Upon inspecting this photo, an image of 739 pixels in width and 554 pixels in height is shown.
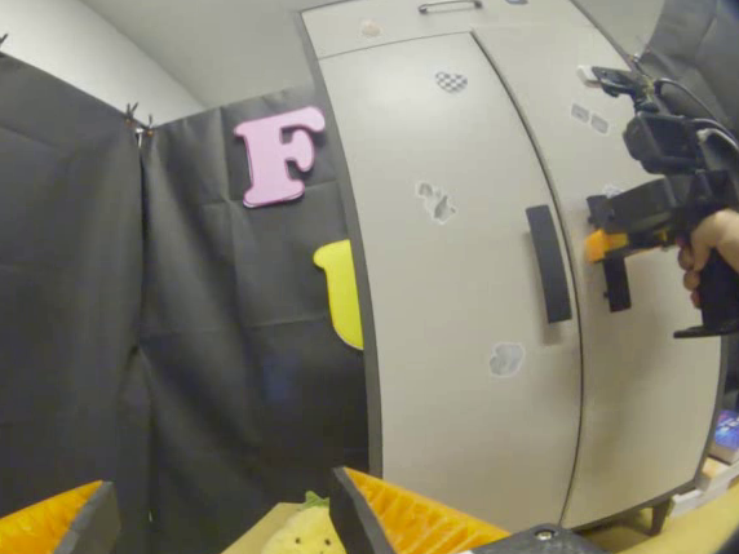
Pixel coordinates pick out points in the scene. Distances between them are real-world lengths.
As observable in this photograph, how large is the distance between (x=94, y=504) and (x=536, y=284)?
0.517 m

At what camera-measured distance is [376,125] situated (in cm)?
56.2

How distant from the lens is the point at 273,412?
39.46 inches

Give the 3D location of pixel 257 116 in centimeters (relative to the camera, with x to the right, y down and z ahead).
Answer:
(-30.8, -55.8, 114.4)

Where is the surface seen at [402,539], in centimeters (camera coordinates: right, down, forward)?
(1.9, 8.7, 10.2)

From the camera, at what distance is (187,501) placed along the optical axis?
3.127 feet

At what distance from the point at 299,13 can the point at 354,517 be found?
0.823 m

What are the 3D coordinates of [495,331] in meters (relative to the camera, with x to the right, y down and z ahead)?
(0.164, 0.074, 0.508)

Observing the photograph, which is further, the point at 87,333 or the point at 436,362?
the point at 87,333

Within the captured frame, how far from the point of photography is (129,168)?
43.28 inches

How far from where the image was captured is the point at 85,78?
123.6 centimetres

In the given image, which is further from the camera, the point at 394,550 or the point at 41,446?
the point at 41,446

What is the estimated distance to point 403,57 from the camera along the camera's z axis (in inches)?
22.67

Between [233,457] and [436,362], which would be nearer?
[436,362]

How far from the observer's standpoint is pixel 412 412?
0.507 meters

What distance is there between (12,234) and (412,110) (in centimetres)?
88.8

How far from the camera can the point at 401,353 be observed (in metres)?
0.517

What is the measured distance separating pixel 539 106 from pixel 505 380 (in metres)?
0.429

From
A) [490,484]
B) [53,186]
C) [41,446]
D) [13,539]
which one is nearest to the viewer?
[13,539]

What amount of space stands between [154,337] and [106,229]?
0.380 metres

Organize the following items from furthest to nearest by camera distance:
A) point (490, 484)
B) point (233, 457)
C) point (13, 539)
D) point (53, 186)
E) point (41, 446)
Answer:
point (233, 457), point (53, 186), point (41, 446), point (490, 484), point (13, 539)

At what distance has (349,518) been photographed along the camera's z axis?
12.4 centimetres

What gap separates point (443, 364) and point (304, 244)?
0.651m
